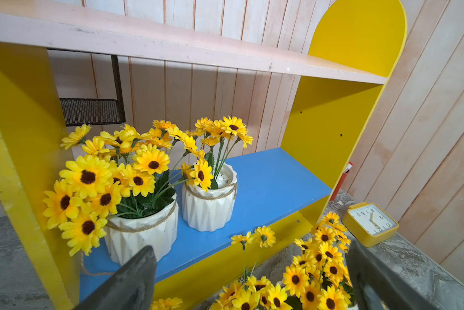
<question>Nudging the twine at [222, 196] sideways with fingers on its left side in the camera's view: toward the gripper or away from the gripper?
[a] away from the gripper
[b] toward the gripper</question>
<answer>[b] toward the gripper</answer>
<question>To place a caption next to the twine inside the gap between the twine and the gripper, should it sit to the right or left of the twine?
[a] left
[b] right</question>
<answer>[b] right</answer>
